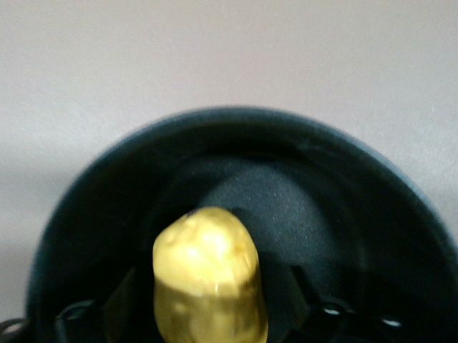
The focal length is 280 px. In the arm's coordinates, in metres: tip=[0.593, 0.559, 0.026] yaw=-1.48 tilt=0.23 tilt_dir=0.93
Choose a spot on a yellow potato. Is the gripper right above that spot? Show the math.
Yellow potato: pixel (208, 264)
Going straight down, the gripper lands at: (212, 273)
Error right in the image ≈ 0.005 m
Error up in the image ≈ 0.015 m
Image right, in the arm's axes = (cos(yaw), sin(yaw)) = (cos(-1.48), sin(-1.48)) = (0.091, -0.996)
Image up, in the arm's axes = (-sin(yaw), cos(yaw)) = (0.996, 0.091)
Move = error right * image right + error up * image up = 0.005 * (0.091, -0.996) + 0.015 * (0.996, 0.091) = (0.015, -0.004) m
New position = tip + move = (0.593, 0.559) + (0.015, -0.004) = (0.608, 0.555) m
Distance to move = sqrt(0.015^2 + (-0.004)^2) = 0.016 m
Lined up (within 0.02 m)? 0.016 < 0.02, so yes
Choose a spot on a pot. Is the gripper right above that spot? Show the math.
Pot: pixel (343, 215)
Going straight down, the gripper lands at: (212, 273)
Error right in the image ≈ 0.078 m
Error up in the image ≈ 0.033 m
Image right, in the arm's axes = (cos(yaw), sin(yaw)) = (cos(-1.48), sin(-1.48)) = (0.091, -0.996)
Image up, in the arm's axes = (-sin(yaw), cos(yaw)) = (0.996, 0.091)
Move = error right * image right + error up * image up = 0.078 * (0.091, -0.996) + 0.033 * (0.996, 0.091) = (0.040, -0.075) m
New position = tip + move = (0.593, 0.559) + (0.040, -0.075) = (0.633, 0.484) m
Distance to move = sqrt(0.040^2 + (-0.075)^2) = 0.085 m
Lined up (within 0.02 m)? 0.085 >= 0.02, so no
